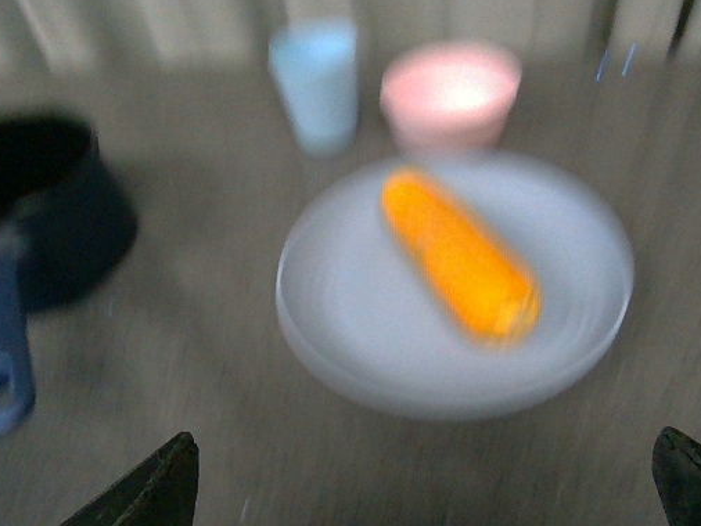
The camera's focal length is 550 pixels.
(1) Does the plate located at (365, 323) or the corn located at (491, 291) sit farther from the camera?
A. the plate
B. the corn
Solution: A
